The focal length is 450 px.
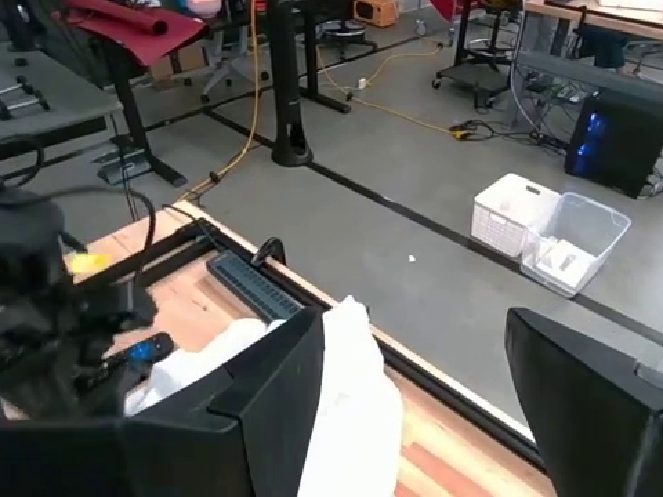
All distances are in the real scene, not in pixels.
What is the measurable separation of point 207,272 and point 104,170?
2.334 meters

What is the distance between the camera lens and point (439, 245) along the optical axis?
2.333 metres

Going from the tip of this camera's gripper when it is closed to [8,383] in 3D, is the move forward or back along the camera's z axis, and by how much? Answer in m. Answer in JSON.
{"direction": "forward", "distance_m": 0.251}

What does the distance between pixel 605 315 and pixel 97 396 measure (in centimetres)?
211.7

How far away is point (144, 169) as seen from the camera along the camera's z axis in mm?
2841

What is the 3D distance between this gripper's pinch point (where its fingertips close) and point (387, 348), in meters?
0.605

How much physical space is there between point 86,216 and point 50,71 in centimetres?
140.7

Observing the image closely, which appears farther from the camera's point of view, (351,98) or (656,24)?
(351,98)

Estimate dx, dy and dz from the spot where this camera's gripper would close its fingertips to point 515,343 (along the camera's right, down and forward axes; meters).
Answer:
(0.019, 0.003, -0.010)

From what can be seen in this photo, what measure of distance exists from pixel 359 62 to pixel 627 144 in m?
2.745

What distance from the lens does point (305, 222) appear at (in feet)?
8.193

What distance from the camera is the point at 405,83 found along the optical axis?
13.433 ft

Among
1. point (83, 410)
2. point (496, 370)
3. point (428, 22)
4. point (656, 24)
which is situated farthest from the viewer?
point (428, 22)

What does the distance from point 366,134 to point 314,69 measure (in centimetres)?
80.0

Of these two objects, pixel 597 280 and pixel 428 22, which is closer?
pixel 597 280

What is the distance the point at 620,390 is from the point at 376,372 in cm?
59.5

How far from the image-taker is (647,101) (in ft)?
8.345

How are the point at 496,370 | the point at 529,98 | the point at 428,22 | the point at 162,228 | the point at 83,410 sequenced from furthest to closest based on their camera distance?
the point at 428,22 → the point at 529,98 → the point at 496,370 → the point at 162,228 → the point at 83,410

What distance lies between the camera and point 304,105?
12.155ft

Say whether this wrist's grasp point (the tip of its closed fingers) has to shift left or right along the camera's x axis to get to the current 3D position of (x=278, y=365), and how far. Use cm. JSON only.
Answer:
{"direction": "left", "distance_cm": 3.1}

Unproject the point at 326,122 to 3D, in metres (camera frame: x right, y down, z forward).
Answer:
(-0.028, -0.971, 3.479)

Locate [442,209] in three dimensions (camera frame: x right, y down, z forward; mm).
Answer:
(652, -230, 2577)

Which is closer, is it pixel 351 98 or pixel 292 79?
pixel 292 79

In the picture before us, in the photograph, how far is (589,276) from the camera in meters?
2.047

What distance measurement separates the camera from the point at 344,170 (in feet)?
9.555

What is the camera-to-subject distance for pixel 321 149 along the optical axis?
3125 millimetres

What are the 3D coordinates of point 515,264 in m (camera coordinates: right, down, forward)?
(0.940, 0.080, 2.206)
